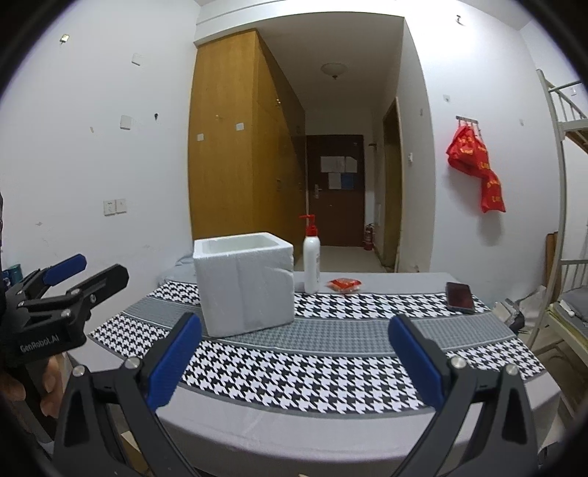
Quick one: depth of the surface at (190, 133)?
5.1 feet.
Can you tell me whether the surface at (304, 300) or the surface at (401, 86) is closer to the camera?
The surface at (304, 300).
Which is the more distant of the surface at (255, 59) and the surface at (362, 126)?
The surface at (362, 126).
